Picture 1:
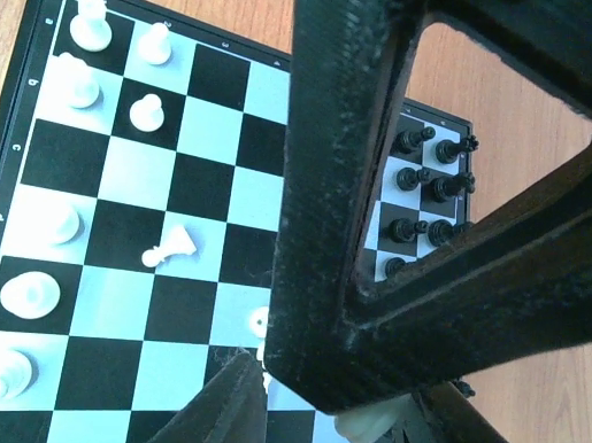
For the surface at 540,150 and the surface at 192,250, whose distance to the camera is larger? the surface at 540,150
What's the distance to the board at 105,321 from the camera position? 8.3 inches
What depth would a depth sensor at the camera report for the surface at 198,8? 10.5 inches
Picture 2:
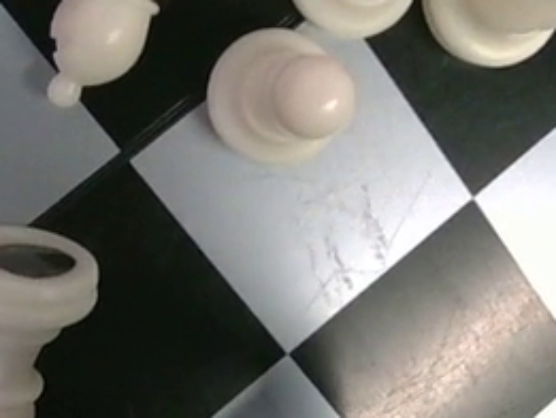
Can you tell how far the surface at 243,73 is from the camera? 3.6 inches
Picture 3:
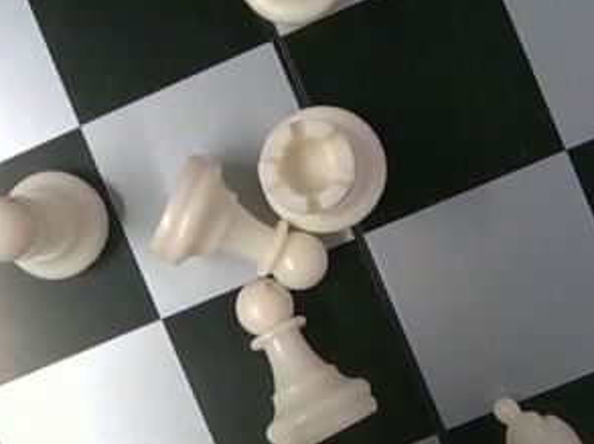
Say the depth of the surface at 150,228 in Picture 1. 8.9 inches
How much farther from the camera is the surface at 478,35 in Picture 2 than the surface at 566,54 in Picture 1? 2.3 inches
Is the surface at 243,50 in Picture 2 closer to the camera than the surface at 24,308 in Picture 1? yes
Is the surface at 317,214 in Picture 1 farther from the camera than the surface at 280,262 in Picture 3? no
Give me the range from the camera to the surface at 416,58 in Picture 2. 4.1 inches
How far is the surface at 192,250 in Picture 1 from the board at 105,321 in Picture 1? 2.0 inches
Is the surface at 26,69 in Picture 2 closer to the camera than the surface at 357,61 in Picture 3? yes
